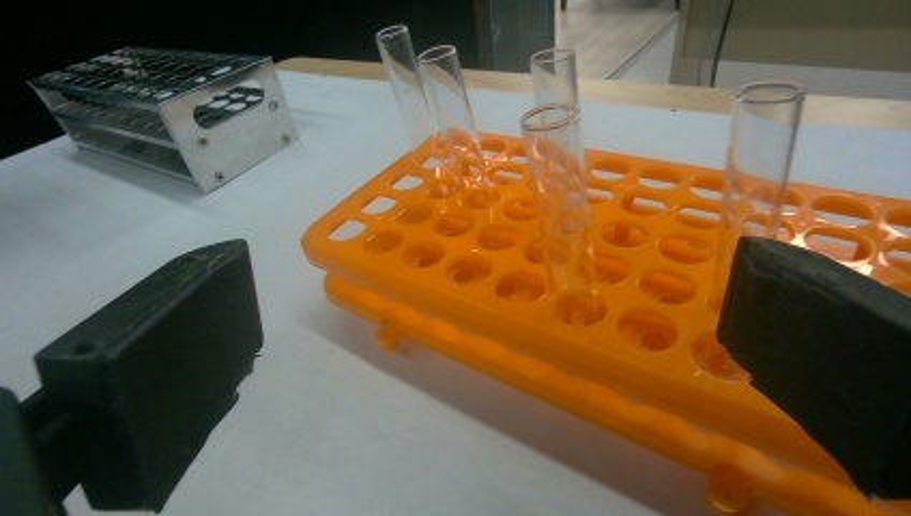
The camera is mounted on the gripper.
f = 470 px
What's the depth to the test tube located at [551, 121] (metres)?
~0.123 m
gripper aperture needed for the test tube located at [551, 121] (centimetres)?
~1.4 cm
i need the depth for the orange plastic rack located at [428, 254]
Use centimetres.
~19.7 cm
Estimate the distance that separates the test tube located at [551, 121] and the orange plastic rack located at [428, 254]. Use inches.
~3.5 in
